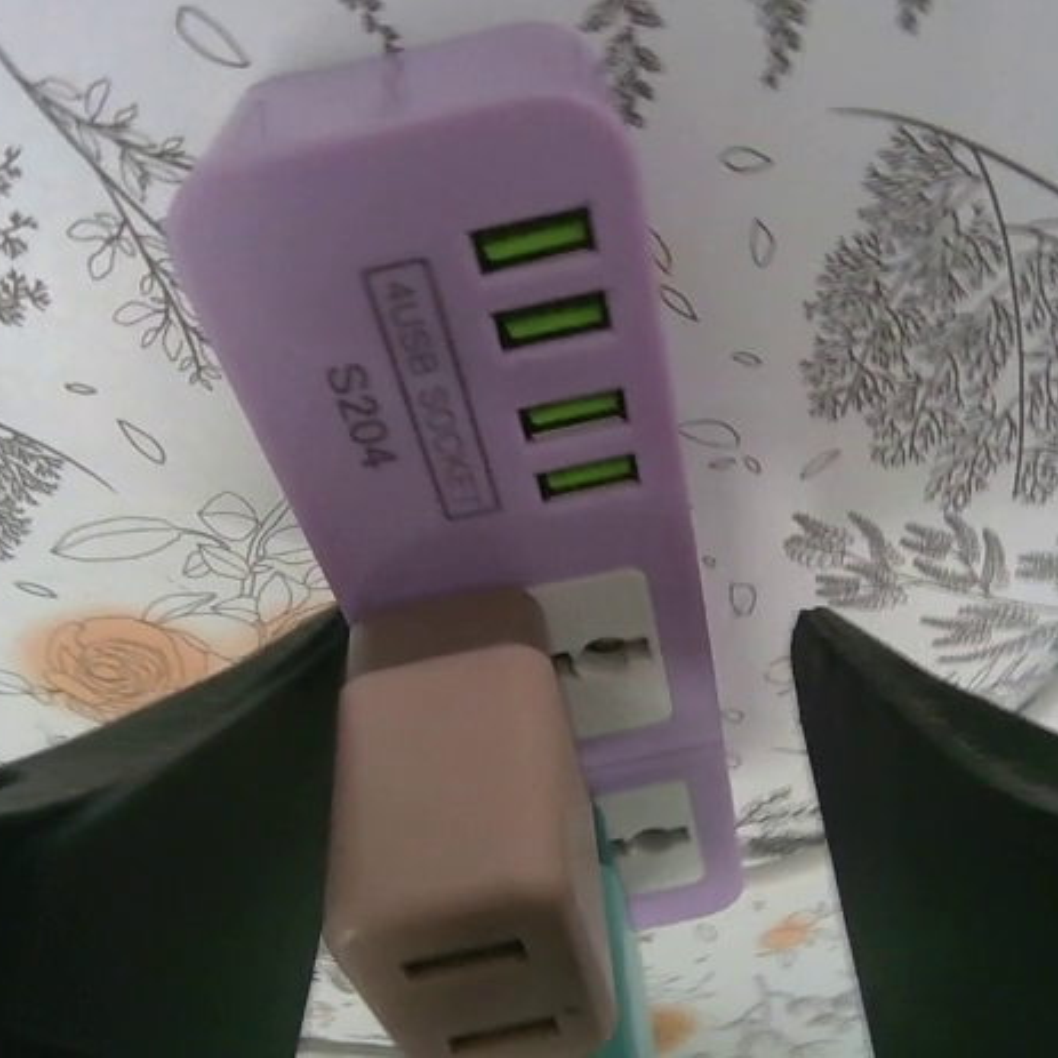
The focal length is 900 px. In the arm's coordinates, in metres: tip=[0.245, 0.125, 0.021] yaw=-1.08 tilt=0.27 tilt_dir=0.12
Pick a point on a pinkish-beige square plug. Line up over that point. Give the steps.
Pinkish-beige square plug: pixel (462, 922)
Going straight down, the gripper lands at: (581, 621)
Error right in the image: about -0.017 m
Error up in the image: about 0.017 m (measured parallel to the ground, though from here the point appears below the landing spot)
Image right, in the arm's axes = (cos(yaw), sin(yaw)) = (cos(-1.08), sin(-1.08)) = (0.471, -0.882)
Image up, in the arm's axes = (-sin(yaw), cos(yaw)) = (0.882, 0.471)
Move = error right * image right + error up * image up = -0.017 * (0.471, -0.882) + 0.017 * (0.882, 0.471) = (0.007, 0.023) m
New position = tip + move = (0.245, 0.125) + (0.007, 0.023) = (0.252, 0.148) m
Distance to move = sqrt(0.007^2 + 0.023^2) = 0.024 m
Lined up before the move (within 0.02 m)? 0.024 >= 0.02, so no
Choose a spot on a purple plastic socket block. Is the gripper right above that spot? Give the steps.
Purple plastic socket block: pixel (325, 218)
Going straight down, the gripper lands at: (581, 621)
Error right in the image: about -0.026 m
Error up in the image: about 0.074 m
Image right, in the arm's axes = (cos(yaw), sin(yaw)) = (cos(-1.08), sin(-1.08)) = (0.471, -0.882)
Image up, in the arm's axes = (-sin(yaw), cos(yaw)) = (0.882, 0.471)
Move = error right * image right + error up * image up = -0.026 * (0.471, -0.882) + 0.074 * (0.882, 0.471) = (0.053, 0.058) m
New position = tip + move = (0.245, 0.125) + (0.053, 0.058) = (0.298, 0.183) m
Distance to move = sqrt(0.053^2 + 0.058^2) = 0.079 m
Lined up (within 0.02 m)? 0.079 >= 0.02, so no
